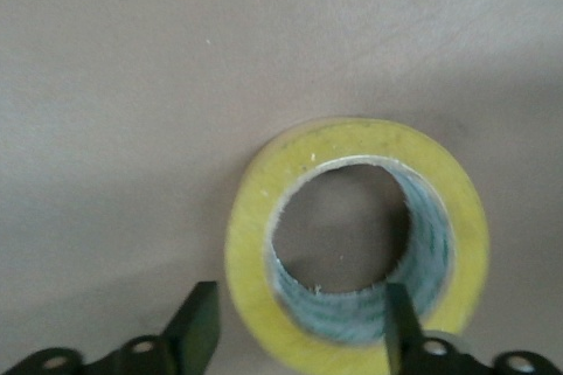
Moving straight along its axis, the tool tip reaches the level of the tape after 1.8cm.
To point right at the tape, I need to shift 0.9cm to the right and 1.5cm down.
